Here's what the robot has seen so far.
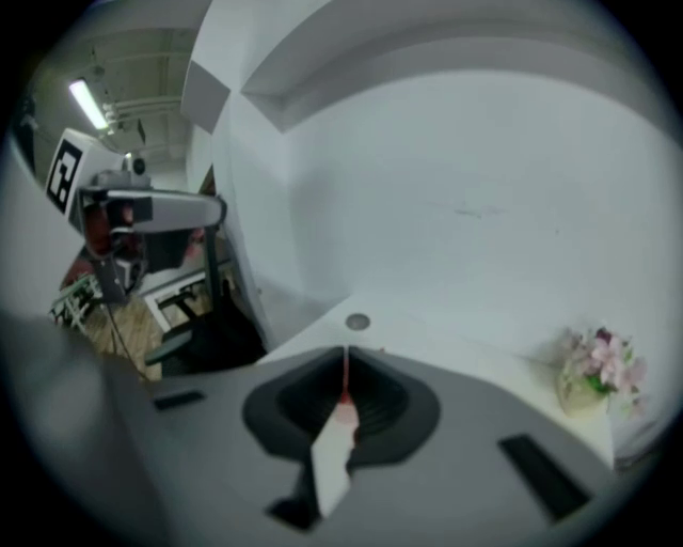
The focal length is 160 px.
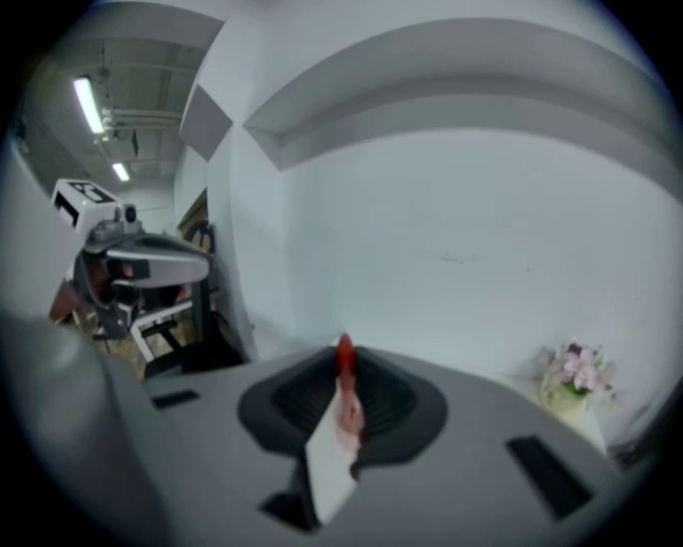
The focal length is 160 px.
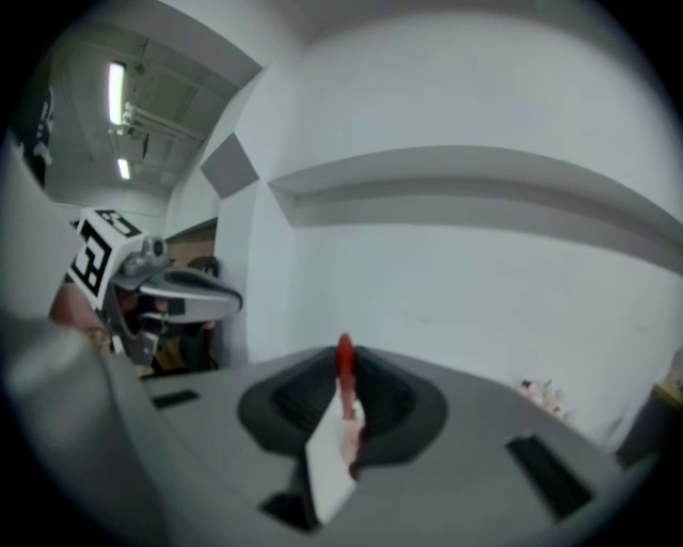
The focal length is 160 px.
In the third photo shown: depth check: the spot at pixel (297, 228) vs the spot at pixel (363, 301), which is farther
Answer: the spot at pixel (297, 228)
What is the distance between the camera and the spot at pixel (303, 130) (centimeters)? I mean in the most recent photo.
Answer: 46 centimetres
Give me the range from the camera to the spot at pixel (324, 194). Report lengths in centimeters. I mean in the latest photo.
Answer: 60 centimetres
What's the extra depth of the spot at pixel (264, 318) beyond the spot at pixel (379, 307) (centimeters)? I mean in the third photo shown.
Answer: 9 centimetres
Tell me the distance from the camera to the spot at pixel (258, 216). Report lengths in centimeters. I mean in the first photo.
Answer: 50 centimetres
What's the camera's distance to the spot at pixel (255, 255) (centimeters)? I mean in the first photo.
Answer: 53 centimetres
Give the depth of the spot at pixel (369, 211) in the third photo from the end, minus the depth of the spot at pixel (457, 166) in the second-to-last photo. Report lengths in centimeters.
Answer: 13 centimetres
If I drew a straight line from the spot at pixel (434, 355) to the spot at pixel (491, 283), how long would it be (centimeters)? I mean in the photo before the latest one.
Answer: 24 centimetres
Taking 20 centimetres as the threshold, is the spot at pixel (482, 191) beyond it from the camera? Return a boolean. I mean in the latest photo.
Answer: true
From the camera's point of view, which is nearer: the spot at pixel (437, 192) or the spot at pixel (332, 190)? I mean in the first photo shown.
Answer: the spot at pixel (437, 192)
